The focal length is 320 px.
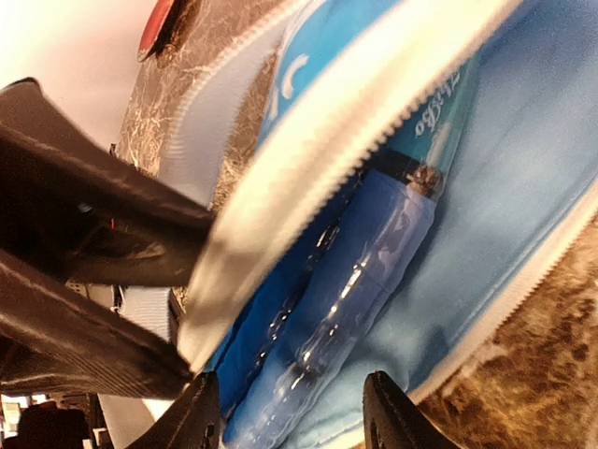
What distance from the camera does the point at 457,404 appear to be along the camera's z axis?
0.092m

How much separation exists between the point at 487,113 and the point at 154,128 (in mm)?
363

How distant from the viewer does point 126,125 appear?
0.491 m

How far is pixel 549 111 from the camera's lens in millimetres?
75

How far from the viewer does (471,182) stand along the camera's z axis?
96 millimetres

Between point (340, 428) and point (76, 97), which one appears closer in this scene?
point (340, 428)

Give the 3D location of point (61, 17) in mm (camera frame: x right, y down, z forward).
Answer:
(-413, -374, 389)

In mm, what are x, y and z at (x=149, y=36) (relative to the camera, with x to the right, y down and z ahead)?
(-235, -314, 437)

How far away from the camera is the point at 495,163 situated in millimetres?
89

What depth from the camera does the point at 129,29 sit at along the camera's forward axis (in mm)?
474

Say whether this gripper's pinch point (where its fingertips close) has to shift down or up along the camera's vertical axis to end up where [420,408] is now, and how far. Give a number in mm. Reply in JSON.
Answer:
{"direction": "down", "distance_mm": 18}

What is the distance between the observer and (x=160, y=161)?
0.324 meters

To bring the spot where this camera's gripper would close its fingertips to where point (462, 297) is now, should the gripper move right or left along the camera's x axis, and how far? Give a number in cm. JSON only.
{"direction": "right", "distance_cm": 5.7}

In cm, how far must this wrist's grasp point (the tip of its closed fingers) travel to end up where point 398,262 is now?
5.2

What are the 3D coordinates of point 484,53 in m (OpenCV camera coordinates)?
(0.071, -0.063, 0.091)

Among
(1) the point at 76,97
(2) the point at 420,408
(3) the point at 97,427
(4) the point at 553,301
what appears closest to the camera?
(4) the point at 553,301

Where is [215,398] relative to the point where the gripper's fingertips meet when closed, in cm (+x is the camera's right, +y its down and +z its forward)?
(-2.5, 0.5, 0.1)

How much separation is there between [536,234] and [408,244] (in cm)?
4.3

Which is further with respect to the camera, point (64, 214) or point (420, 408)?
point (420, 408)

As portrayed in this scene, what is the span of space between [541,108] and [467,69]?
1.14 inches

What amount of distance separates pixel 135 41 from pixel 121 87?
0.308ft

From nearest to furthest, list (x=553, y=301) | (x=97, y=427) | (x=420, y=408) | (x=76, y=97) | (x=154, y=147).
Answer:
1. (x=553, y=301)
2. (x=420, y=408)
3. (x=154, y=147)
4. (x=76, y=97)
5. (x=97, y=427)

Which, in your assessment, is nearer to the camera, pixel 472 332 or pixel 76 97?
pixel 472 332

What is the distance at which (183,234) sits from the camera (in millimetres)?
62

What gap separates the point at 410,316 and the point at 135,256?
0.093 metres

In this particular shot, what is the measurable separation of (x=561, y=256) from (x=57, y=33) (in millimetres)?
699

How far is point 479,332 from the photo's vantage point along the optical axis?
9.0 cm
